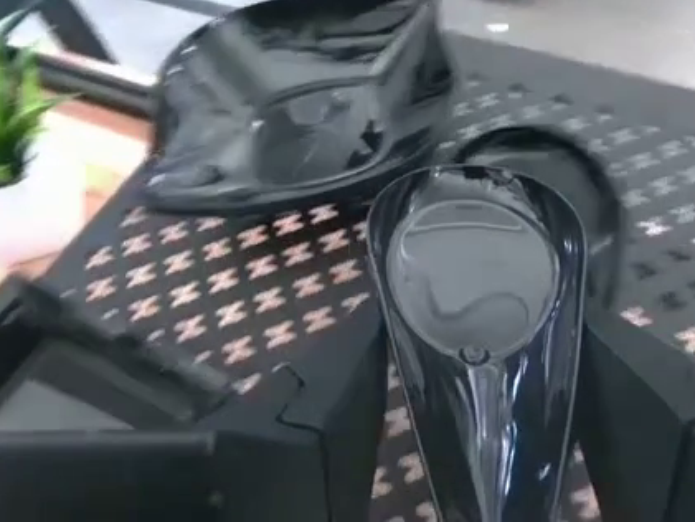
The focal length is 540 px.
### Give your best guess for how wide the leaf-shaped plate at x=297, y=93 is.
89 mm.

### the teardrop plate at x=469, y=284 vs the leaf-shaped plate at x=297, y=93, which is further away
The leaf-shaped plate.

